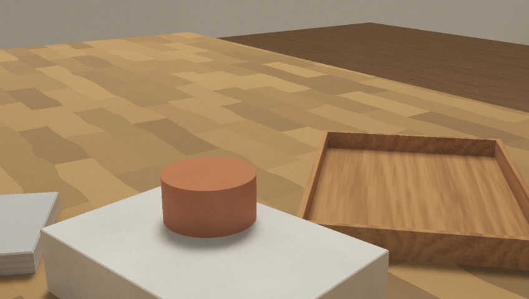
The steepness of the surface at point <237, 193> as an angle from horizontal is 90 deg.
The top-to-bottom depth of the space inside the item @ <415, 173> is 1.3 centimeters.
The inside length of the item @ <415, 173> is 16.2 centimeters.
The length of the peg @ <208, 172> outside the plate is 2.3 centimeters.
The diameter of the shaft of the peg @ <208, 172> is 4.5 centimeters.
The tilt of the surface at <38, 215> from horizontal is 0 deg.
